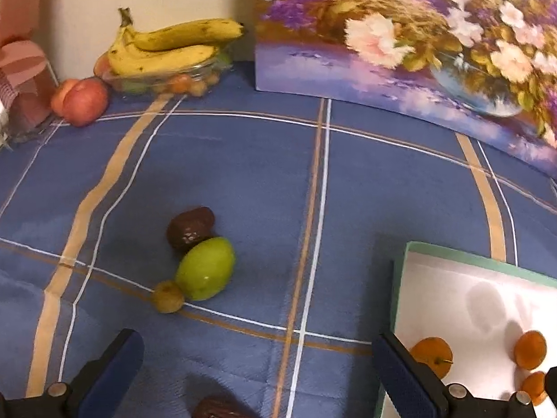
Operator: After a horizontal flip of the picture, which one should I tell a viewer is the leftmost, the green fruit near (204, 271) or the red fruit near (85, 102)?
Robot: the green fruit
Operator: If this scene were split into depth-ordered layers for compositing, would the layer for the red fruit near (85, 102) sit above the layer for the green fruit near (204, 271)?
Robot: no
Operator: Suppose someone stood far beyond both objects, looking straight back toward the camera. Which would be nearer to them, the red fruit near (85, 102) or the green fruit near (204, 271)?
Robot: the red fruit
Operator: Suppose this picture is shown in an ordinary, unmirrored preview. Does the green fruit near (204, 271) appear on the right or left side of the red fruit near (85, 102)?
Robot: right
